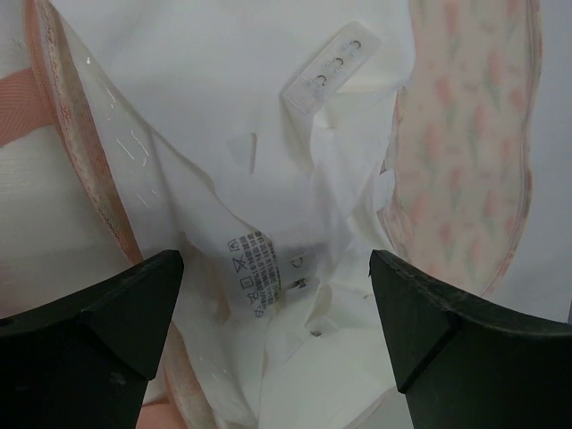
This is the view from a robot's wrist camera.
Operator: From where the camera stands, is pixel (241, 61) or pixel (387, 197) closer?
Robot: pixel (241, 61)
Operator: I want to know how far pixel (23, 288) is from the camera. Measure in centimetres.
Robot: 14.2
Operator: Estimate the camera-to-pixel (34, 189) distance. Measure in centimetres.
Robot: 13.7
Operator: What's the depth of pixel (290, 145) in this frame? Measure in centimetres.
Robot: 16.2
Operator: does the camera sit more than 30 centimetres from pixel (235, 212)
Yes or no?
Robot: no
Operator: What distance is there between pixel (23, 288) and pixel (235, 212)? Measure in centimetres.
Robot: 9.2
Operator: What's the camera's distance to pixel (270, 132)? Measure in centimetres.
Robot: 15.7
